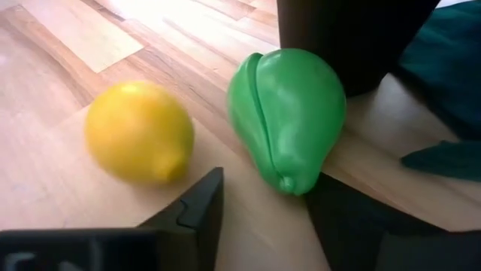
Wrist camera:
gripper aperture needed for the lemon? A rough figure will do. 0.05 m.
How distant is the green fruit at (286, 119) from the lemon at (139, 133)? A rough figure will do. 0.05 m.
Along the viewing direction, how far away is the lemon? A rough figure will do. 0.09 m.
